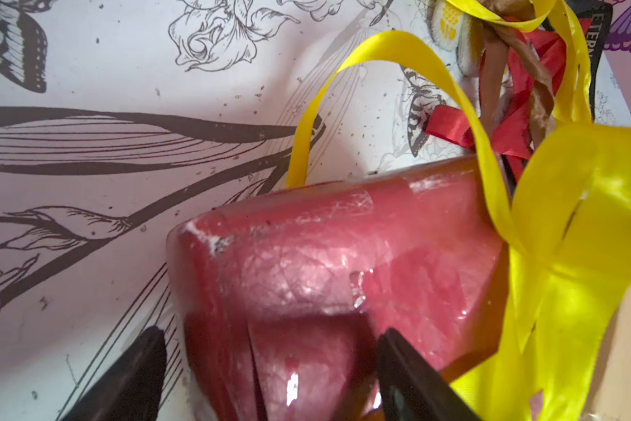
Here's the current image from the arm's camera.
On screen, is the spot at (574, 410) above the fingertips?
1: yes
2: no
2
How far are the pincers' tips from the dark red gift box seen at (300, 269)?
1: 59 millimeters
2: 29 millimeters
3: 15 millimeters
2
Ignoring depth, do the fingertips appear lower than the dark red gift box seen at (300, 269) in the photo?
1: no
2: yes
2
